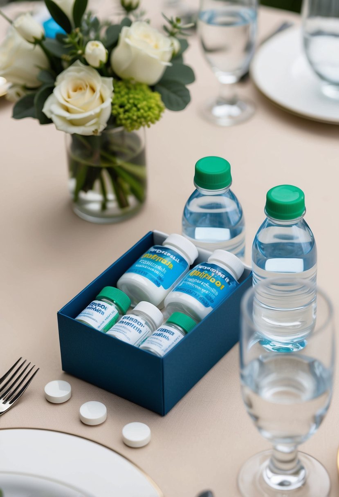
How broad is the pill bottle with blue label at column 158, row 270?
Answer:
4.2 cm
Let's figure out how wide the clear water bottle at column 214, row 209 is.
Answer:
6.0 cm
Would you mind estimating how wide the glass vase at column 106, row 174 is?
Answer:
8.6 cm
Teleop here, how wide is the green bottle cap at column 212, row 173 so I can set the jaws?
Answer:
3.4 cm
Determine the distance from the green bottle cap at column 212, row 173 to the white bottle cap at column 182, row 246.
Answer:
7.7 cm
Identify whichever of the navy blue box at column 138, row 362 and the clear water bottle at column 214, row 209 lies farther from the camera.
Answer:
the clear water bottle
